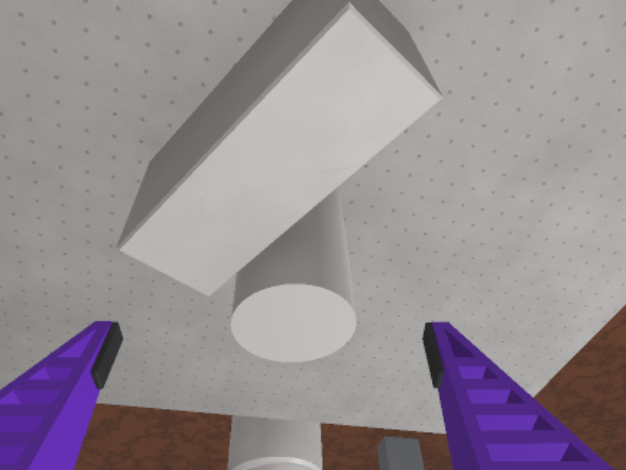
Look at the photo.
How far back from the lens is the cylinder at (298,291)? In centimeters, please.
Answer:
Its depth is about 20.3 cm.
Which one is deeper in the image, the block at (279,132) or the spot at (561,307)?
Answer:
I think the spot at (561,307).
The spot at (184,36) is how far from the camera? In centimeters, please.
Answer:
21.4 cm.
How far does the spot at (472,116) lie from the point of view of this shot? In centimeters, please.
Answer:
Around 24.7 cm.
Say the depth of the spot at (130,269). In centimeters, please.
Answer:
31.2 cm.
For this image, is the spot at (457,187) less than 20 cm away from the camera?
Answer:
Nope.
